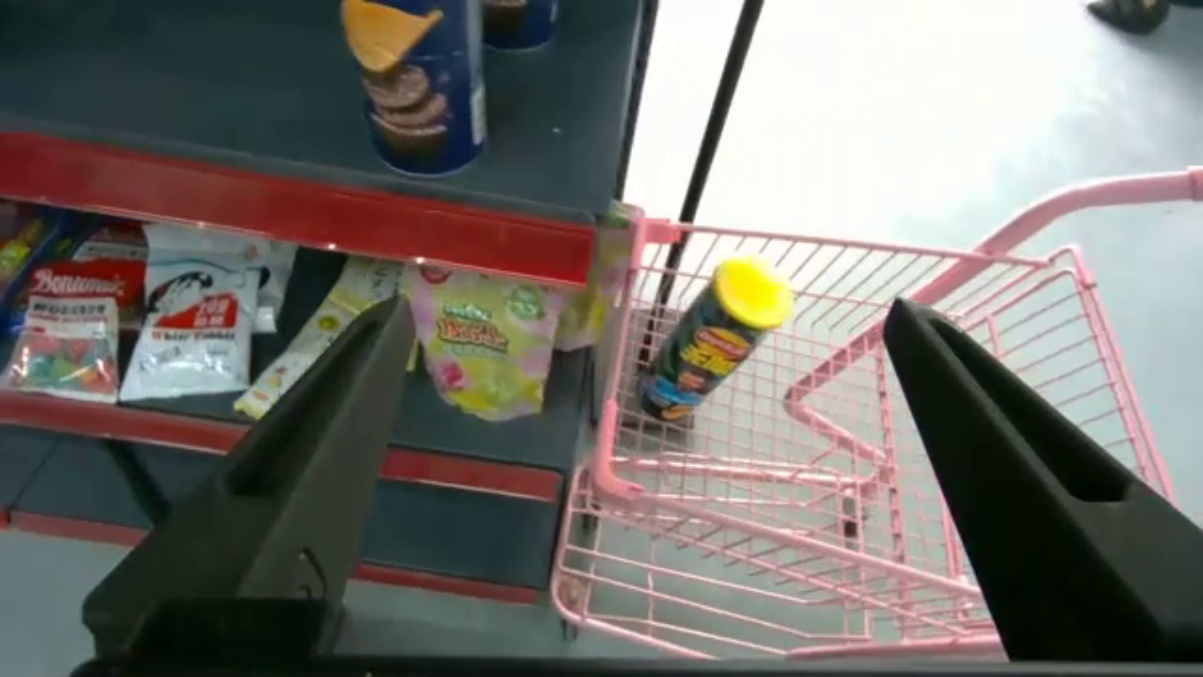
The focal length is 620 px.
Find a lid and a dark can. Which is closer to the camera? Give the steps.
Lid: at (754, 292), depth ≈ 48.0 cm
Dark can: at (512, 29), depth ≈ 42.2 cm
Depths: 42.2 < 48.0
Closer: dark can
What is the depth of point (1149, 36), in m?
2.524
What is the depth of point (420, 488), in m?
1.070
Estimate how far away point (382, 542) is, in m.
1.025
